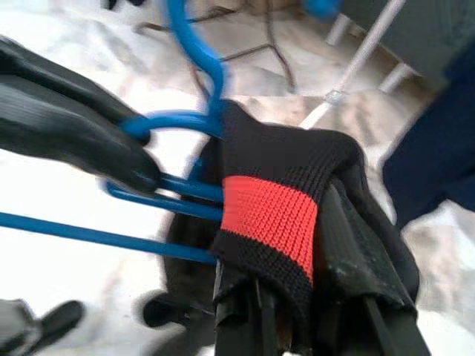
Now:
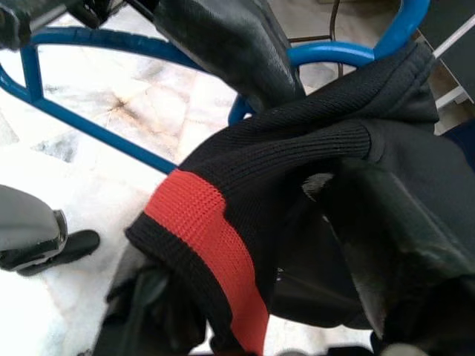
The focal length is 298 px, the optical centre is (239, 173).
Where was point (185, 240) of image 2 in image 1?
moved
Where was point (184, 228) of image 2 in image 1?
moved
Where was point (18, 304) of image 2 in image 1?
out of view
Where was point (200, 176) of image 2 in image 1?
moved
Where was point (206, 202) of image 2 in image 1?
moved
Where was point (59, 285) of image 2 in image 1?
out of view
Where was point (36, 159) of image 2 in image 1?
out of view
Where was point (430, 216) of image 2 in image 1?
on the gripper
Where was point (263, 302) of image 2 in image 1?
on the gripper
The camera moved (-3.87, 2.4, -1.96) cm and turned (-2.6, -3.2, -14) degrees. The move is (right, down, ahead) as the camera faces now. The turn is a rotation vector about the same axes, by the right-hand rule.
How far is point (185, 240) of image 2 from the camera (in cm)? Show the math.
Same point in image 1: it moved, so can't triangulate
Estimated depth ≈ 6.0 cm
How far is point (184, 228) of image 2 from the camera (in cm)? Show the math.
Same point in image 1: it moved, so can't triangulate
Estimated depth ≈ 6.0 cm
